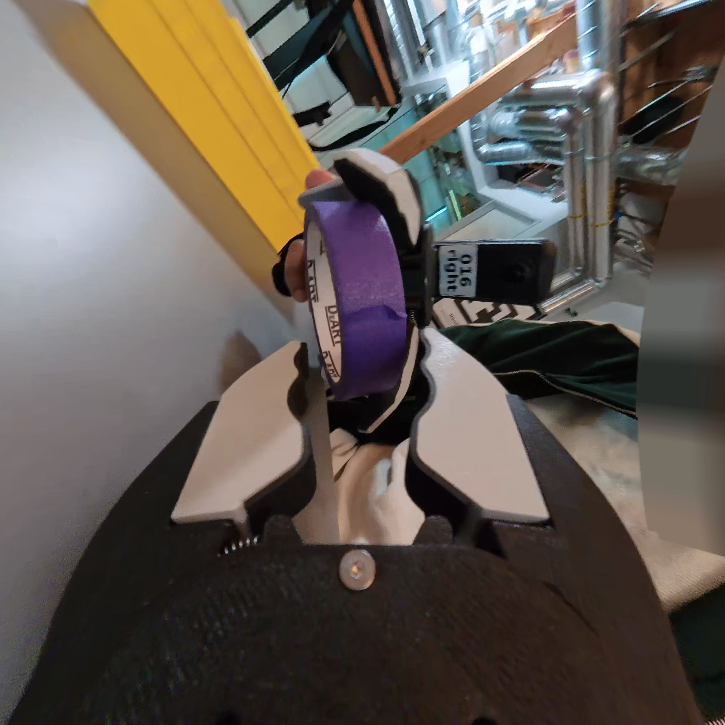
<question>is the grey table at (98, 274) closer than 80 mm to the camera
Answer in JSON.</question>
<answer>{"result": false}</answer>
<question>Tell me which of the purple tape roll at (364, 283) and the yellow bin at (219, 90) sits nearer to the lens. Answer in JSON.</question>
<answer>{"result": "purple tape roll"}</answer>
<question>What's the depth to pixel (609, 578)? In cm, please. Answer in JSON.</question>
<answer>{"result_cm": 5.2}</answer>
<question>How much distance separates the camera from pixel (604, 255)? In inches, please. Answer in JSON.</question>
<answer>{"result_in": 102.9}</answer>
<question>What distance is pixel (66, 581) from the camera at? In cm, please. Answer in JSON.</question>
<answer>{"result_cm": 8.4}</answer>
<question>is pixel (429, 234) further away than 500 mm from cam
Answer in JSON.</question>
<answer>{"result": false}</answer>
